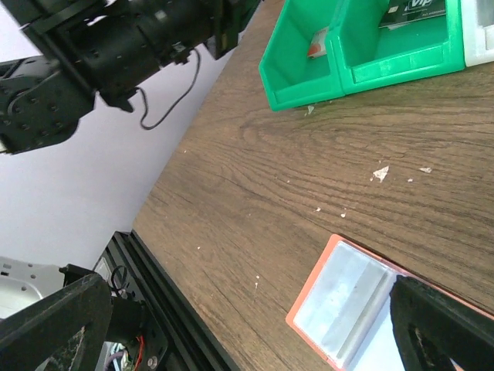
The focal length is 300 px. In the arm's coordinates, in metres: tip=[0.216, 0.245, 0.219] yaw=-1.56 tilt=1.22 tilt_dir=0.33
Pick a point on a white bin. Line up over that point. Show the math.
White bin: pixel (477, 11)
Spot straight below the gripper: (439, 365)
Gap right in the image ≈ 0.134 m
Gap up in the image ≈ 0.242 m
Image right, in the arm's axes = (cos(yaw), sin(yaw)) = (cos(-1.56), sin(-1.56)) = (0.011, -1.000)
Image up, in the arm's axes = (-sin(yaw), cos(yaw)) = (1.000, 0.011)
Move = gap right × image right + gap up × image up = 0.134 × (0.011, -1.000) + 0.242 × (1.000, 0.011) = (0.243, -0.131) m
Goal = tip + move = (0.216, 0.245) + (0.243, -0.131) = (0.459, 0.114) m
Distance to move = √(0.243² + (-0.131)²) = 0.276 m
Lined up before moving (within 0.02 m)? 0.276 ≥ 0.02, so no
